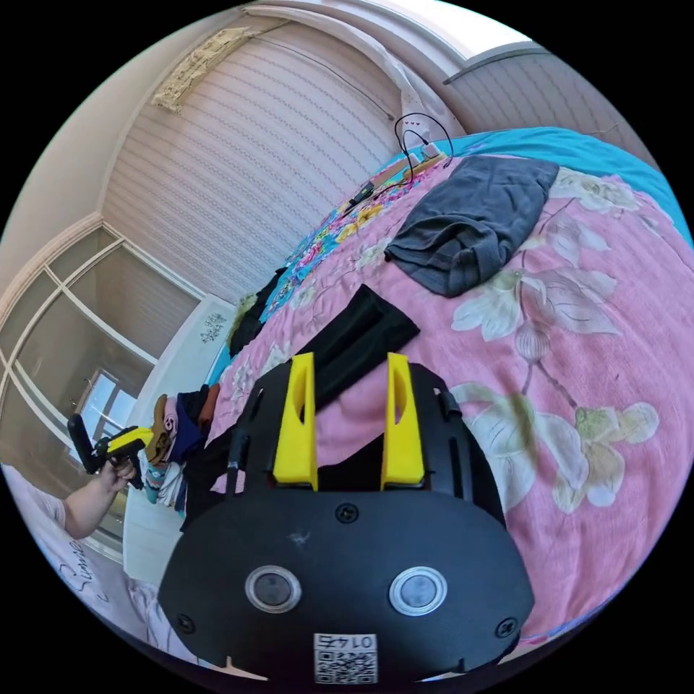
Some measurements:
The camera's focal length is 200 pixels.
> Check if the surface at (228, 423) is closer to camera than the surface at (236, 352).
yes
> does the surface at (442, 324) exceed 30 cm in distance from the camera
no
> Which of the surface at (285, 204) and the surface at (499, 264) is at the greater distance from the camera?
Of the surface at (285, 204) and the surface at (499, 264), the camera is farther from the surface at (285, 204).
> For this image, determine the depth of the surface at (462, 274).
The surface at (462, 274) sits 20.4 cm from the camera.
> Depth reading at the surface at (387, 310)?
The surface at (387, 310) appears at a camera distance of 25.8 cm.
> Based on this photo, what's the distance between the surface at (387, 310) and the surface at (442, 324)?
A straight line from the surface at (387, 310) to the surface at (442, 324) would be 7.8 cm long.
> I'm wondering how far the surface at (285, 204) is from the surface at (462, 274).
The surface at (462, 274) and the surface at (285, 204) sit about 192.1 cm from each other.
